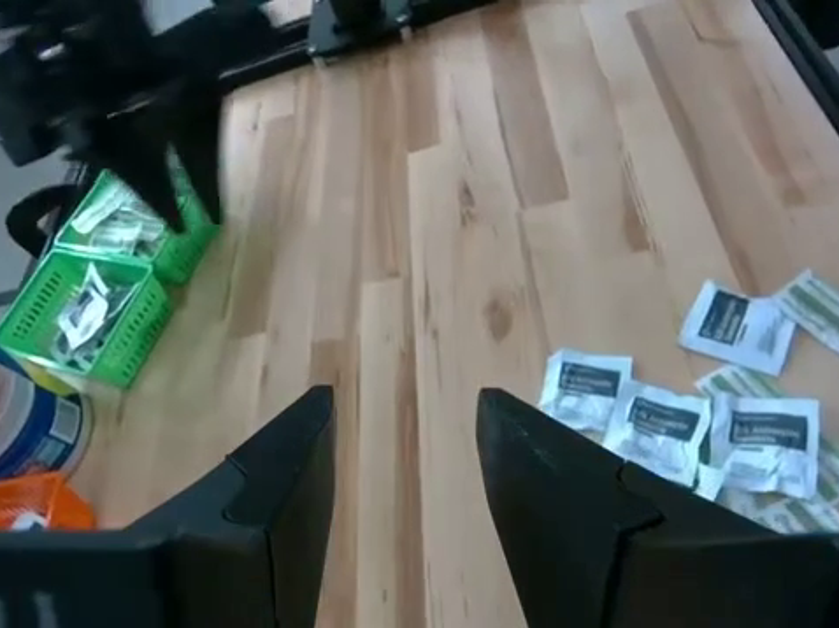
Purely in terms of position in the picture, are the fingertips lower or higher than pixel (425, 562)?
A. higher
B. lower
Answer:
A. higher
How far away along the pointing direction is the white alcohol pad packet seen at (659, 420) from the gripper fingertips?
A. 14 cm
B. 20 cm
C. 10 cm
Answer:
B. 20 cm
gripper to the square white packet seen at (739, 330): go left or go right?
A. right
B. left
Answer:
A. right
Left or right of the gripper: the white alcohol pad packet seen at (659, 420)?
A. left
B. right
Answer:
B. right
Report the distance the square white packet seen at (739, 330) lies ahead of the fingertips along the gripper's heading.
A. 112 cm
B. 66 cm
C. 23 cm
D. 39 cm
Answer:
C. 23 cm
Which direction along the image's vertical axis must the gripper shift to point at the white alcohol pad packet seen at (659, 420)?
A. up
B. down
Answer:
B. down
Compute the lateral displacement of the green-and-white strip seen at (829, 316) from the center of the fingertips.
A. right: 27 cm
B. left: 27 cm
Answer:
A. right: 27 cm
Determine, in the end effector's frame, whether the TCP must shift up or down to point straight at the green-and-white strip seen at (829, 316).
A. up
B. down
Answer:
B. down
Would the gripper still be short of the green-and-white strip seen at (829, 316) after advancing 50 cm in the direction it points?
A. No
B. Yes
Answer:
A. No
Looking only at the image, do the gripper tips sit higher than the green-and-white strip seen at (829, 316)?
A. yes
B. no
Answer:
B. no
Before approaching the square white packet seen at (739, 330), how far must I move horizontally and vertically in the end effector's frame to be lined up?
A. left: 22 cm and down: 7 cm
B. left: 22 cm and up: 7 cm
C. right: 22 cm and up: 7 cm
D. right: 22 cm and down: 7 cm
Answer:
D. right: 22 cm and down: 7 cm
